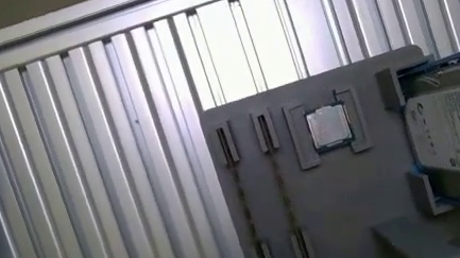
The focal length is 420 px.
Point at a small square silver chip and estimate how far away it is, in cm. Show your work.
Pixel: (327, 122)
Edge pixels: (323, 106), (335, 146)
Size in pixels = sqrt((335 - 323)^2 + (146 - 106)^2) = 42 px
Actual size: about 3.5 cm
Depth = focal length * actual size / size in pixels = 420 * 3.5 / 42 = 35.0 cm
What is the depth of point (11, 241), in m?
0.379
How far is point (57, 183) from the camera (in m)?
0.378
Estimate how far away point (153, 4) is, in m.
0.372
